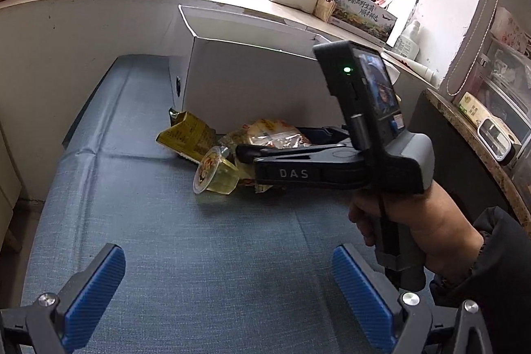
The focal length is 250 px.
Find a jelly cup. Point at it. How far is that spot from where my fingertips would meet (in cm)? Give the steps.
Where the fingertips would meet: pixel (230, 238), depth ≈ 13.1 cm
Jelly cup: pixel (215, 171), depth ≈ 22.1 cm
Forward = object depth - fingertip depth = 22.1 - 13.1 = 9.0 cm
Right of the fingertips ≈ -1.3 cm
Down from the fingertips ≈ -3.6 cm
Straight-line distance = √(forward² + right² + down²) = √(9.0² + (-1.3)² + (-3.6)²) = 9.8 cm
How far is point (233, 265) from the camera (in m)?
0.197
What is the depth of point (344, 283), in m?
0.093
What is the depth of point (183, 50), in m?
0.271
